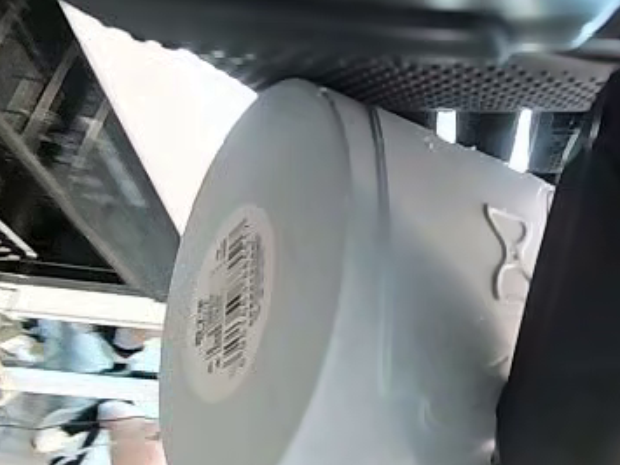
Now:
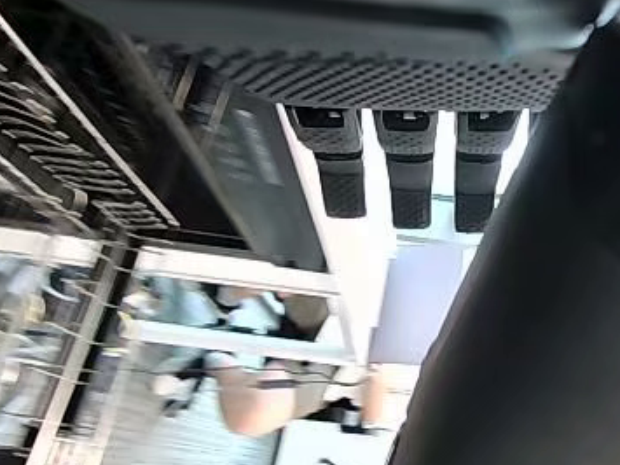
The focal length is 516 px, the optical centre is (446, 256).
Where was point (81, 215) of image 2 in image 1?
out of view
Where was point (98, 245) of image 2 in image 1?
out of view
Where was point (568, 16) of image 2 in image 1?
on the gripper
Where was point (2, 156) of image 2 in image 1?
out of view
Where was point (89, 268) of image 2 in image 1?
out of view
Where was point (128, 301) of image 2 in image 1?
out of view
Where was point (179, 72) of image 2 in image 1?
out of view
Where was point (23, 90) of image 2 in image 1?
out of view
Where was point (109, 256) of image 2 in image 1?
out of view
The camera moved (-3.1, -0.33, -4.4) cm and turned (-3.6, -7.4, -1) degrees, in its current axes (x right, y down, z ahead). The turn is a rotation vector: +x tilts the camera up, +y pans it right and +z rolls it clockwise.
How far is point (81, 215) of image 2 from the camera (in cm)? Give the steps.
In image 1: out of view, so can't triangulate
Depth by eye ≈ 63.9 cm
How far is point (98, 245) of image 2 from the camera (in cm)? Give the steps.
In image 1: out of view, so can't triangulate
Depth by eye ≈ 67.1 cm
